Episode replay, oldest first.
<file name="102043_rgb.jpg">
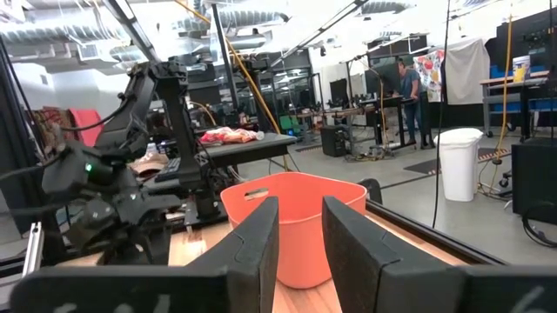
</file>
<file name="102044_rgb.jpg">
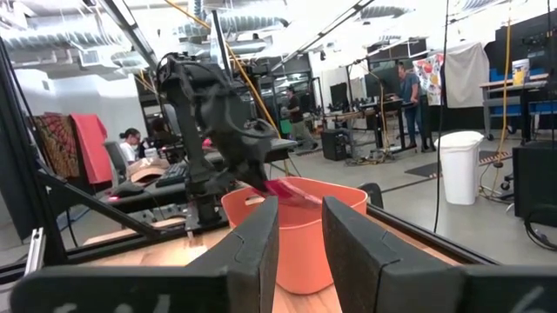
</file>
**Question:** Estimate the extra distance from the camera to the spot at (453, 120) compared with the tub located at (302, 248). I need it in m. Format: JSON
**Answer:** {"result_m": 4.46}

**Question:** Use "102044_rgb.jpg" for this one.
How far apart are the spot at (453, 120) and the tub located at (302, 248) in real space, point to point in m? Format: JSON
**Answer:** {"result_m": 5.46}

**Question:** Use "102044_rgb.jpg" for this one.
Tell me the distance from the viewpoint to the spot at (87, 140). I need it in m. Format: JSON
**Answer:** {"result_m": 3.53}

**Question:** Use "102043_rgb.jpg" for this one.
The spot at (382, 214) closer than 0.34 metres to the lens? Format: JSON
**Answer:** {"result": false}

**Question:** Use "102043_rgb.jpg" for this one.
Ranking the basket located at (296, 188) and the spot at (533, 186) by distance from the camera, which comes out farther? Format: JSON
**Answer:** {"result": "spot at (533, 186)"}

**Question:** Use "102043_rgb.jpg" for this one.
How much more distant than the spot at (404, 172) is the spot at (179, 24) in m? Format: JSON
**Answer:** {"result_m": 0.92}

